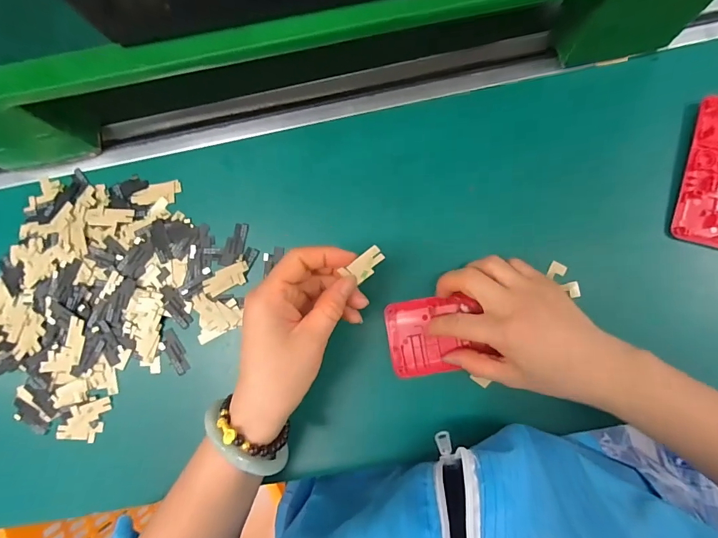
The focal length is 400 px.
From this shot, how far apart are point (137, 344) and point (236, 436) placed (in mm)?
169

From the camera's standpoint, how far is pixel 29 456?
1135 mm

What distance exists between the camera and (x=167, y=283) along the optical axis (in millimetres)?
355

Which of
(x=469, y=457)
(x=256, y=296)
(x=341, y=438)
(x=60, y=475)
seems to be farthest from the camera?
(x=60, y=475)

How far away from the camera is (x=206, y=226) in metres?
0.36

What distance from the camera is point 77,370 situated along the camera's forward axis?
0.35 m

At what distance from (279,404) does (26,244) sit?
11.77 inches

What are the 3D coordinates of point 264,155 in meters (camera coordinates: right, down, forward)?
(-0.084, -0.101, 0.356)

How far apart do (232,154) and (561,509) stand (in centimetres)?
35.1

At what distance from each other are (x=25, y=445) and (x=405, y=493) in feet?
4.42

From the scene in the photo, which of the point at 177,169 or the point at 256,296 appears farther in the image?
the point at 177,169

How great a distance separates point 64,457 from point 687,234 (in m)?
1.57

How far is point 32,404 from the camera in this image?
354 millimetres

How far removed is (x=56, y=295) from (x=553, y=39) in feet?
1.63

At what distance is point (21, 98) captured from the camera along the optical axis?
26.6 cm

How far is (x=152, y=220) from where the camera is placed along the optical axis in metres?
0.36

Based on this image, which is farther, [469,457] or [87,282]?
[87,282]

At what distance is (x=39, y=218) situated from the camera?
366mm

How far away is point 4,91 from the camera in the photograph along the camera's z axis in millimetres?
261

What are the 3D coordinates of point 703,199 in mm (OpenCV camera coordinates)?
(284, -58, 326)

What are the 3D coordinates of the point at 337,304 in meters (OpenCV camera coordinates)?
(-0.014, 0.023, 0.265)

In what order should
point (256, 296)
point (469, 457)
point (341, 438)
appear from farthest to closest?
point (341, 438) > point (256, 296) > point (469, 457)

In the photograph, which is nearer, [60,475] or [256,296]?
[256,296]
